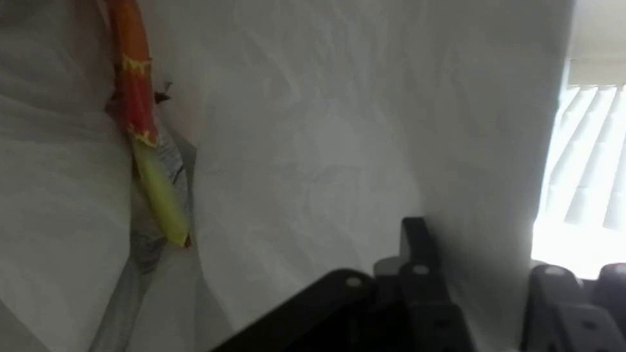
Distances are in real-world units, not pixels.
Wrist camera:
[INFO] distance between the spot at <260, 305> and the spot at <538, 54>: 17 cm
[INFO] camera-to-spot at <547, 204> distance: 60 cm
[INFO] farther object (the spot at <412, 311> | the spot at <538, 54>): The spot at <538, 54>
